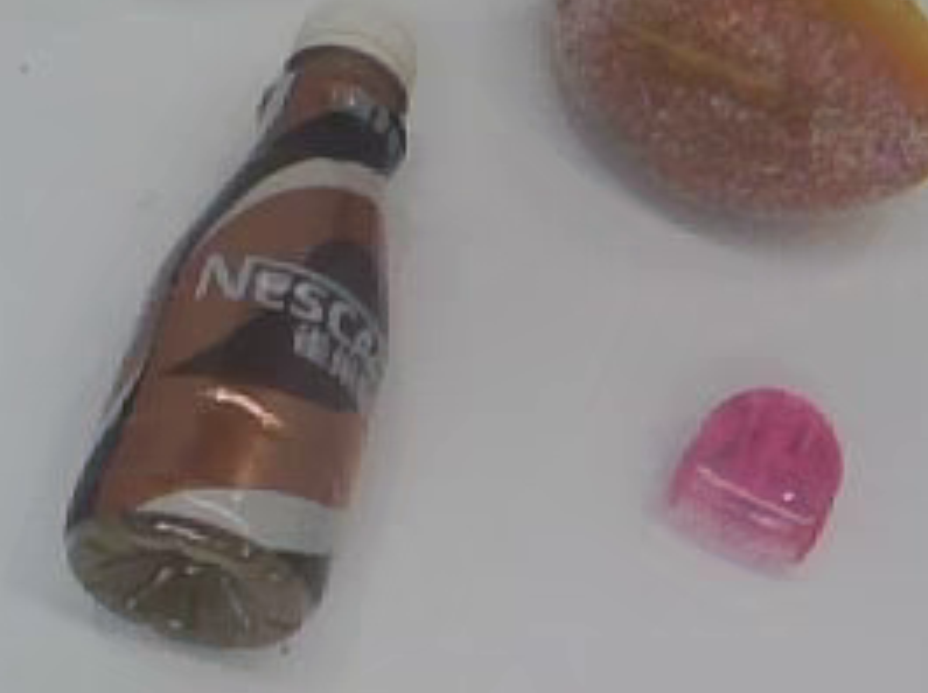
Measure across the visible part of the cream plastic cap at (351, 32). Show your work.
Physical size ≈ 2.9 cm
Edge pixels: (306, 17), (415, 54)
Apparent size = √((415 − 306)² + (54 − 17)²) = 115 px
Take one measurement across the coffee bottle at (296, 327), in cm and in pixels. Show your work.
Physical size ≈ 5.2 cm
Edge pixels: (156, 288), (382, 351)
Apparent size = √((382 − 156)² + (351 − 288)²) = 235 px
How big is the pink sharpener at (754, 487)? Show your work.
Physical size ≈ 4.4 cm
Edge pixels: (722, 552), (800, 396)
Apparent size = √((800 − 722)² + (552 − 396)²) = 174 px
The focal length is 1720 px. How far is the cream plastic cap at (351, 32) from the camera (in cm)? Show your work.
Distance from the camera = focal length × physical size / apparent size = 1720 × 2.9 / 115 = 43.4 cm
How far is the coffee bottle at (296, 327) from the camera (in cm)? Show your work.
Distance from the camera = focal length × physical size / apparent size = 1720 × 5.2 / 235 = 38.1 cm
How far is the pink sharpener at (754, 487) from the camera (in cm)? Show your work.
Distance from the camera = focal length × physical size / apparent size = 1720 × 4.4 / 174 = 43.5 cm
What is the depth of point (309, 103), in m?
0.415
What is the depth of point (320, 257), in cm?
38.2
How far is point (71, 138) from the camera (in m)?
0.455
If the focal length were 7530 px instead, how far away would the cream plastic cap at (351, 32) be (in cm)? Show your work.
Distance from the camera = focal length × physical size / apparent size = 7530 × 2.9 / 115 = 189.9 cm
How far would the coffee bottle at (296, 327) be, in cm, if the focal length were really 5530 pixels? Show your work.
Distance from the camera = focal length × physical size / apparent size = 5530 × 5.2 / 235 = 122.4 cm
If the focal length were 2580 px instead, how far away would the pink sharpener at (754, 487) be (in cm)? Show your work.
Distance from the camera = focal length × physical size / apparent size = 2580 × 4.4 / 174 = 65.2 cm
